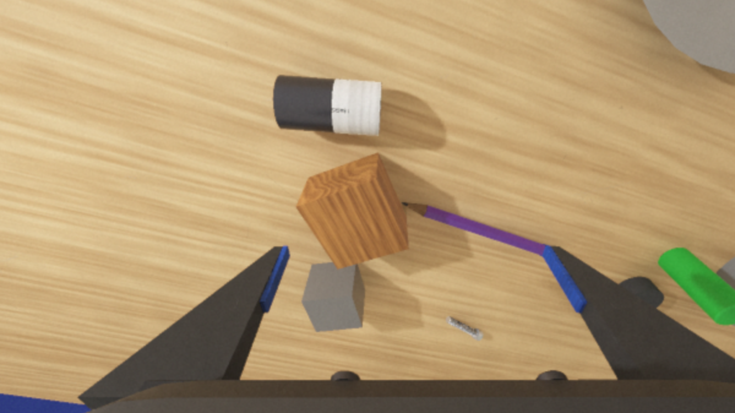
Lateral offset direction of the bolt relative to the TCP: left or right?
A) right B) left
A)
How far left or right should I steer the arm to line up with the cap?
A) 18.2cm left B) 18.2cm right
B)
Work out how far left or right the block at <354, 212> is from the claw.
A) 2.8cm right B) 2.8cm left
B)
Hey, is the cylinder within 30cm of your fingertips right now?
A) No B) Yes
B)
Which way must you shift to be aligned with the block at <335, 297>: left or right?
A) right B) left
B)
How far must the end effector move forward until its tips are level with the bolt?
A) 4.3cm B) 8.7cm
B)
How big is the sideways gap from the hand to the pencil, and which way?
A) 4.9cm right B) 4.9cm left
A)
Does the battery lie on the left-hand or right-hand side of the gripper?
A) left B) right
A)
